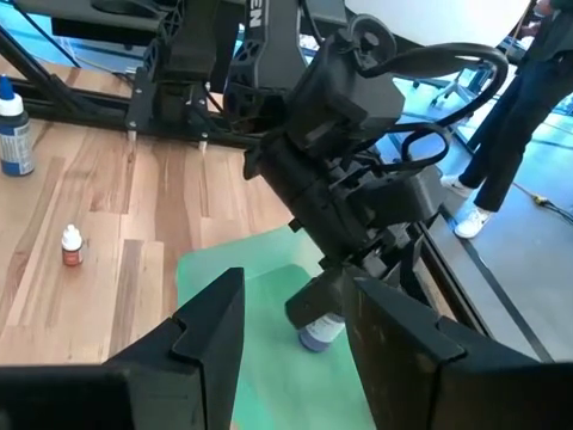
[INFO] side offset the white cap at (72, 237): Left 7.6 inches.
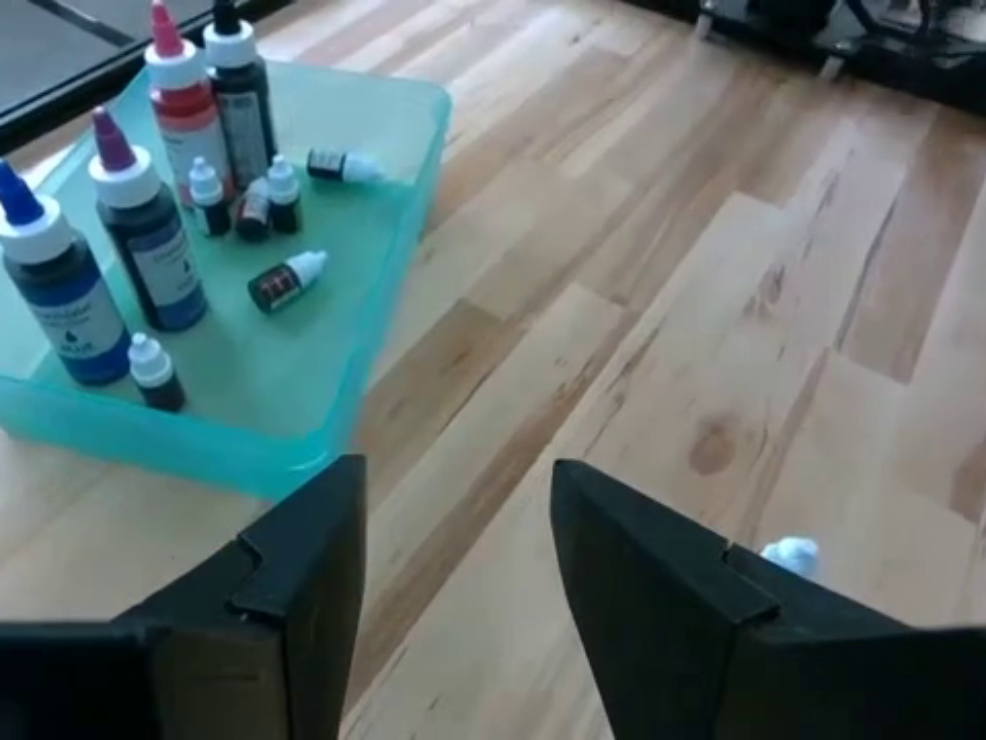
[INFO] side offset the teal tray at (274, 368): Left 3.2 inches.
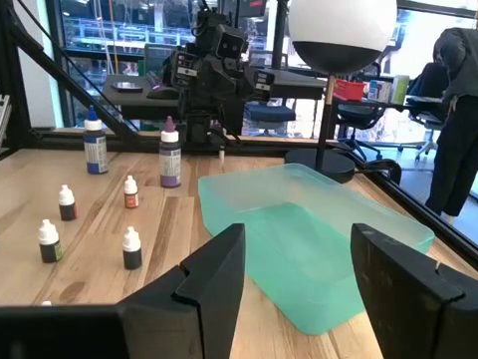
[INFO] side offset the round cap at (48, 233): Left 9.7 inches.
